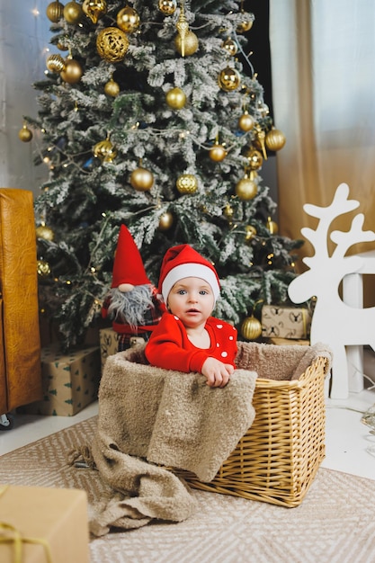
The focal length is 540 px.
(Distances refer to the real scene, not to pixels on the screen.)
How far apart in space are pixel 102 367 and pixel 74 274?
36cm

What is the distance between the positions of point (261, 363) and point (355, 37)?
5.07 feet

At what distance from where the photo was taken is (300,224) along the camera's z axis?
2.42m

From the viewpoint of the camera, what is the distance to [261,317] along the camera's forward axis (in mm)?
1974

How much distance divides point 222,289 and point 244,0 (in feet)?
4.35

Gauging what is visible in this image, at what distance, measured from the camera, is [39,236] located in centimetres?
200

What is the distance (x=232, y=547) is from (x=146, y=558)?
0.53ft

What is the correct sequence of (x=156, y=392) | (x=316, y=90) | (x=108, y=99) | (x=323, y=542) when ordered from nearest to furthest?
(x=323, y=542) < (x=156, y=392) < (x=108, y=99) < (x=316, y=90)

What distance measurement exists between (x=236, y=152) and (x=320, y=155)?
0.51 m

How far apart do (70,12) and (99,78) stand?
26 cm

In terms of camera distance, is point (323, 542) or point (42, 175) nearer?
point (323, 542)

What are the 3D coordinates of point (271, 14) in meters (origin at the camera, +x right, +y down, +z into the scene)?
(0.37, -1.19, 2.40)

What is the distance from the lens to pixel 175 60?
1865 millimetres

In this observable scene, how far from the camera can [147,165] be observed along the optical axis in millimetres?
1944

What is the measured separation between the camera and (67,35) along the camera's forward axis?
2031 millimetres

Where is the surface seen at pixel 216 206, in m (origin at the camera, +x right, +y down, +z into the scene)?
(0.10, -0.27, 1.91)

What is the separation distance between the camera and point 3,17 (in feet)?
8.00

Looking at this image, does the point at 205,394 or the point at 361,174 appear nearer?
the point at 205,394

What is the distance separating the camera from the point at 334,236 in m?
1.90

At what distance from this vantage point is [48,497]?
0.76 metres

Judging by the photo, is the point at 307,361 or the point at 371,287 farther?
the point at 371,287

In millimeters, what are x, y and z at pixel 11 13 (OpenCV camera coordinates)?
(-812, -1236, 2465)

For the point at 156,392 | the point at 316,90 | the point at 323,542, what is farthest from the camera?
the point at 316,90
